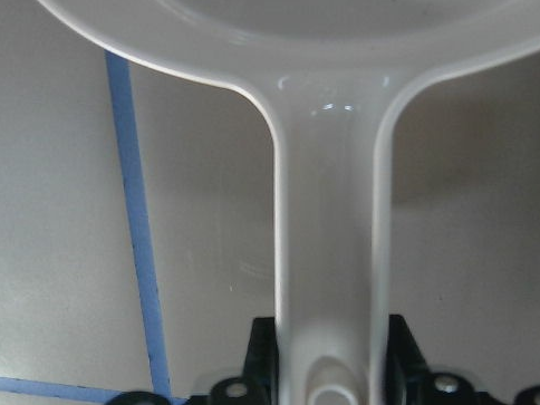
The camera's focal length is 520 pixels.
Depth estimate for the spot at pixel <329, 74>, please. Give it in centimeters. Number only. 15
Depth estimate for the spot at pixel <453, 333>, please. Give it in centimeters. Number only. 22
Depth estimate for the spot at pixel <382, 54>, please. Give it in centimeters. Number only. 16
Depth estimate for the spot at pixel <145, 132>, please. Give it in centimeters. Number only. 22
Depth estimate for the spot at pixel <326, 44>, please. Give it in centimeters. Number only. 18
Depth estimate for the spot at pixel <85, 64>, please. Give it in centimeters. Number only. 22
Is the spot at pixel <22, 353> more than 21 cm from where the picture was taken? yes
